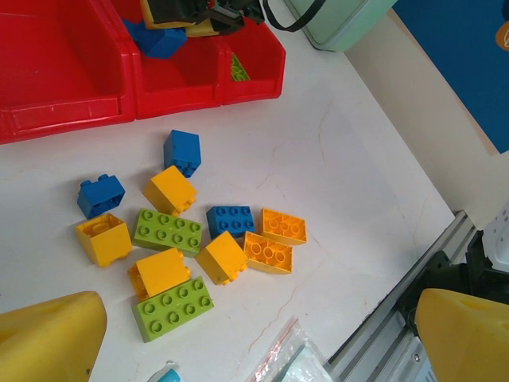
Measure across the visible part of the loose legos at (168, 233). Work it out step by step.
Real size: about 6.3 cm
Edge pixels: (136, 225), (201, 242)
Apparent size = sqrt((201 - 136)^2 + (242 - 225)^2) = 67 px
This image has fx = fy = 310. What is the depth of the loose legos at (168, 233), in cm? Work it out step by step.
Distance from the camera = focal length * real size / apparent size = 310 * 6.3 / 67 = 29.1 cm
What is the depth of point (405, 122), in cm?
77.0
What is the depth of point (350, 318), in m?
0.396
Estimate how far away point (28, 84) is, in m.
0.306
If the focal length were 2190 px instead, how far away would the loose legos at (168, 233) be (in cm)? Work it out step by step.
Distance from the camera = focal length * real size / apparent size = 2190 * 6.3 / 67 = 205.9 cm
